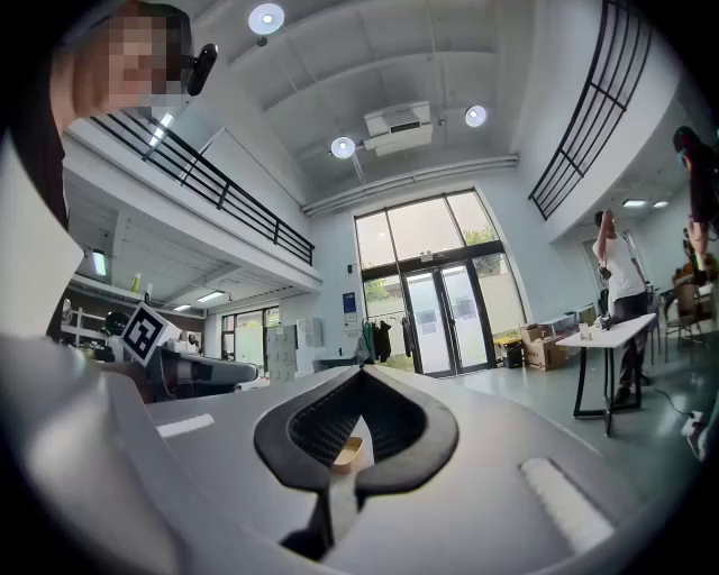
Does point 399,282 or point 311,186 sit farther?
point 311,186

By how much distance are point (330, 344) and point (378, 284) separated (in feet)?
5.716

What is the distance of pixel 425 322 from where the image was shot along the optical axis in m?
3.468

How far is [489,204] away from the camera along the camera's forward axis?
10.918ft

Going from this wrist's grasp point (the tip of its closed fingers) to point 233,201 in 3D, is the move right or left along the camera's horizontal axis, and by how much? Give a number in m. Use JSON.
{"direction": "left", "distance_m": 2.152}

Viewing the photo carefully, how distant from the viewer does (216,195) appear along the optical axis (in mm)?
1928

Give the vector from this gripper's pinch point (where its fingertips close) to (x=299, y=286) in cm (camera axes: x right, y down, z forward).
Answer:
(-134.9, 3.4, 342.5)

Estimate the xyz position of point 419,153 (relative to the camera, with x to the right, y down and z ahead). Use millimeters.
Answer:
(1598, -3622, 3932)

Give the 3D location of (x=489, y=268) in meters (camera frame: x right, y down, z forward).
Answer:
(2.846, -0.312, 3.287)

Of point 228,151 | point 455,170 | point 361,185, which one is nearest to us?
point 228,151

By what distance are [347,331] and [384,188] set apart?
11.925 feet

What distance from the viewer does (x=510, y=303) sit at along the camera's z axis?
2.942 metres

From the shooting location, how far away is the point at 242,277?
3256 mm

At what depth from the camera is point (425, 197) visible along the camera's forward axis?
4169 millimetres

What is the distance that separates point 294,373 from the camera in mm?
3210

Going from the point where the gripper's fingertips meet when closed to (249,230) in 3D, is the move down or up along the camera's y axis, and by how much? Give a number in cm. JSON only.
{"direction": "up", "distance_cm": 85.4}

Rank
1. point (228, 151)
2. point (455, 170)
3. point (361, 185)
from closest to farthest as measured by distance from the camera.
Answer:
point (228, 151)
point (455, 170)
point (361, 185)

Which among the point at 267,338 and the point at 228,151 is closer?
the point at 228,151

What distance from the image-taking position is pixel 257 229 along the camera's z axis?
2.760m

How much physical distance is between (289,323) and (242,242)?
8.318 feet

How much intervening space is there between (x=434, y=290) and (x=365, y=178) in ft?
11.474

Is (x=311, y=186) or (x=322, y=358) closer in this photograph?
(x=322, y=358)

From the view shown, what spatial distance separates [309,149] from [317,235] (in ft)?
7.676

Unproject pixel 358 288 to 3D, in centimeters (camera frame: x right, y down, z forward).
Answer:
(-7.5, 11.6, 377.7)

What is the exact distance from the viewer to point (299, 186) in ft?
13.739

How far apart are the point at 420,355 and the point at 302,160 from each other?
5.693 m

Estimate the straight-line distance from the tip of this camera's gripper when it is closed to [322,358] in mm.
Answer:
3681
